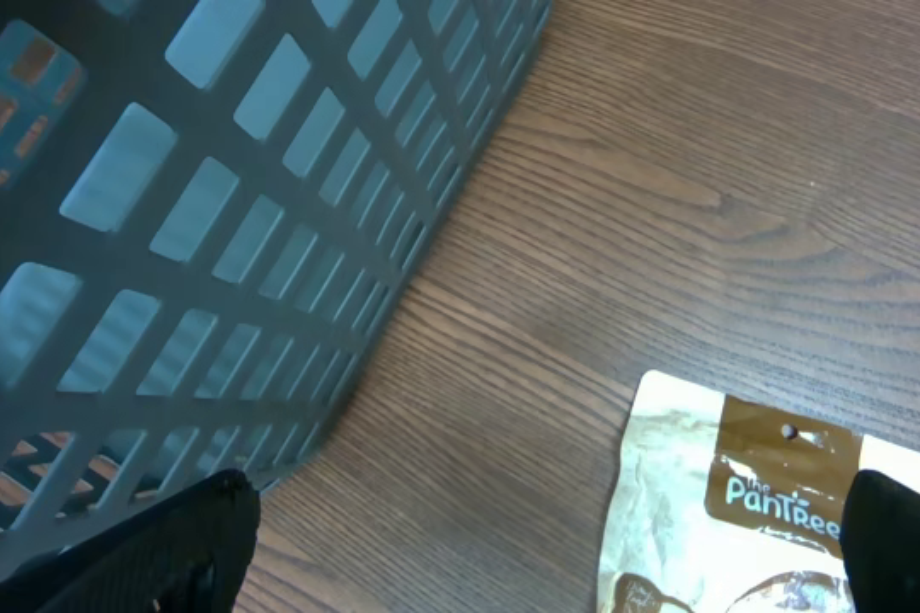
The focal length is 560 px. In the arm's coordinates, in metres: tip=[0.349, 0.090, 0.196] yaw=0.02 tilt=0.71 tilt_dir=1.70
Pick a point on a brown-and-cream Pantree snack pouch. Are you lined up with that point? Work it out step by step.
Brown-and-cream Pantree snack pouch: pixel (740, 469)
Spot straight below the gripper: (575, 468)
Gap right in the picture ≈ 0.079 m
Gap up in the picture ≈ 0.000 m
Picture right, in the arm's axes = (cos(yaw), sin(yaw)) = (cos(0.02), sin(0.02)) = (1.000, 0.020)
Picture up, in the arm's axes = (-sin(yaw), cos(yaw)) = (-0.020, 1.000)
Move = gap right × picture right + gap up × picture up = 0.079 × (1.000, 0.020) + 0.000 × (-0.020, 1.000) = (0.079, 0.002) m
New position = tip + move = (0.349, 0.090) + (0.079, 0.002) = (0.428, 0.092) m
Distance to move = √(0.079² + 0.002²) = 0.079 m
Lined up (within 0.02 m)? 0.079 ≥ 0.02, so no
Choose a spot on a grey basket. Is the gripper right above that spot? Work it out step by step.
Grey basket: pixel (241, 138)
Spot straight below the gripper: (575, 468)
Gap right in the picture ≈ -0.077 m
Gap up in the picture ≈ 0.085 m
Picture right, in the arm's axes = (cos(yaw), sin(yaw)) = (cos(0.02), sin(0.02)) = (1.000, 0.020)
Picture up, in the arm's axes = (-sin(yaw), cos(yaw)) = (-0.020, 1.000)
Move = gap right × picture right + gap up × picture up = -0.077 × (1.000, 0.020) + 0.085 × (-0.020, 1.000) = (-0.079, 0.083) m
New position = tip + move = (0.349, 0.090) + (-0.079, 0.083) = (0.270, 0.173) m
Distance to move = √((-0.079)² + 0.083²) = 0.115 m
Lined up (within 0.02 m)? 0.115 ≥ 0.02, so no
